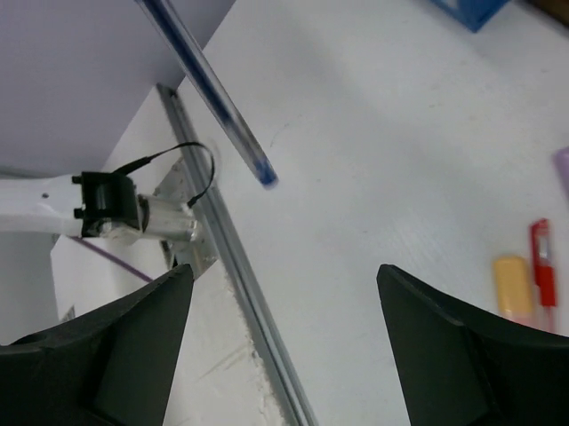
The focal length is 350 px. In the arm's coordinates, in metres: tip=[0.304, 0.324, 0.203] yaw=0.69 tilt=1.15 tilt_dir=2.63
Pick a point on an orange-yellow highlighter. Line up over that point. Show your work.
Orange-yellow highlighter: pixel (510, 268)
Where the gripper would land: (436, 272)
Gap right in the image ≈ 0.060 m
Gap up in the image ≈ 0.001 m
Image right, in the arm's axes = (cos(yaw), sin(yaw)) = (cos(0.69), sin(0.69)) = (0.771, 0.637)
Image up, in the arm's axes = (-sin(yaw), cos(yaw)) = (-0.637, 0.771)
Move = gap right × image right + gap up × image up = 0.060 × (0.771, 0.637) + 0.001 × (-0.637, 0.771) = (0.046, 0.039) m
Goal = tip + move = (0.304, 0.324) + (0.046, 0.039) = (0.350, 0.363) m
Distance to move = √(0.046² + 0.039²) = 0.060 m
Lined up before moving (within 0.02 m)? 0.060 ≥ 0.02, so no
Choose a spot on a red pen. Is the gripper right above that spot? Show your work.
Red pen: pixel (544, 271)
Where the gripper would land: (436, 272)
Gap right in the image ≈ 0.080 m
Gap up in the image ≈ -0.001 m
Image right, in the arm's axes = (cos(yaw), sin(yaw)) = (cos(0.69), sin(0.69)) = (0.771, 0.637)
Image up, in the arm's axes = (-sin(yaw), cos(yaw)) = (-0.637, 0.771)
Move = gap right × image right + gap up × image up = 0.080 × (0.771, 0.637) + (-0.001) × (-0.637, 0.771) = (0.062, 0.050) m
Goal = tip + move = (0.304, 0.324) + (0.062, 0.050) = (0.366, 0.374) m
Distance to move = √(0.062² + 0.050²) = 0.080 m
Lined up (within 0.02 m)? 0.080 ≥ 0.02, so no
